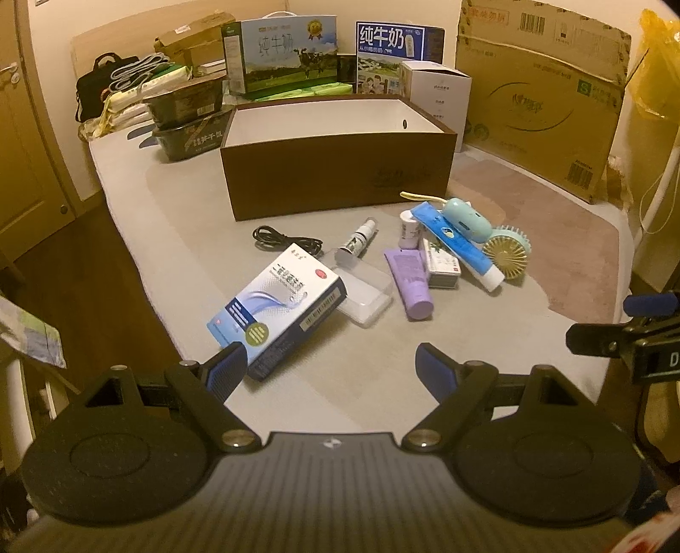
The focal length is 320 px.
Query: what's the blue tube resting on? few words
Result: a small white box
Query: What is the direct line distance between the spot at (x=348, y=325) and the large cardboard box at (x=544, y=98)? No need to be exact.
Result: I get 0.61 metres.
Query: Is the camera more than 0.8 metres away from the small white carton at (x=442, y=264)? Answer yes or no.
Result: No
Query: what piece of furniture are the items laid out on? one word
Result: table
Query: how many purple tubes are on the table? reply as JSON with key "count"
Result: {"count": 1}
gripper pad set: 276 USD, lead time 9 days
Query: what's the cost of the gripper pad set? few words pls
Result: 276 USD
